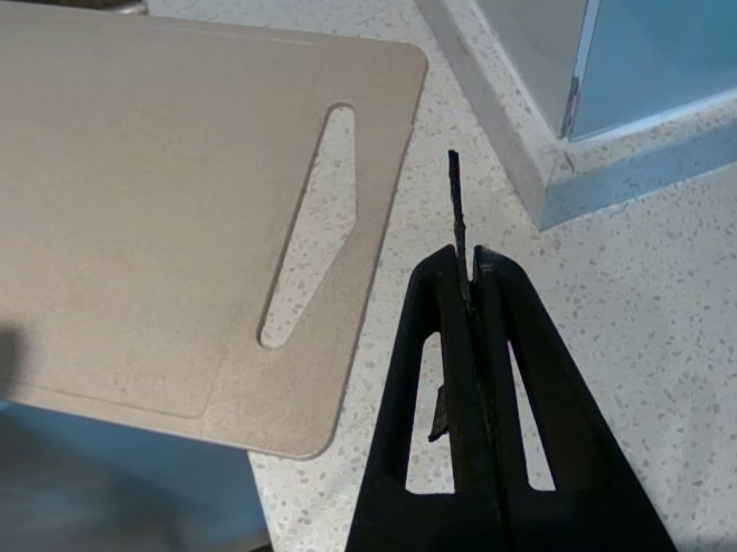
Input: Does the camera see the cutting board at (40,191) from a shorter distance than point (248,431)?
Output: No
